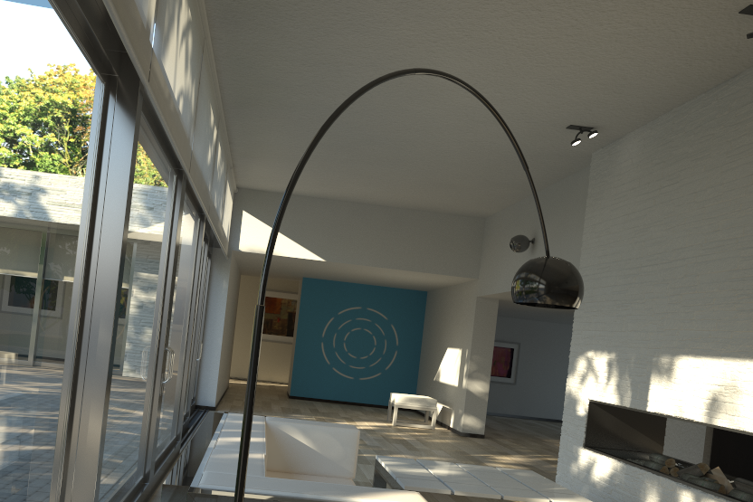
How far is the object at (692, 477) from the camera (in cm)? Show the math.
Endpoints: (678, 476), (702, 478)
Physical size ≈ 16.1 cm
Apparent size = √((702 − 678)² + (478 − 476)²) = 24 px
Focal length ≈ 800 px
Depth = focal length × physical size / apparent size = 800 × 16.1 / 24 = 536.7 cm
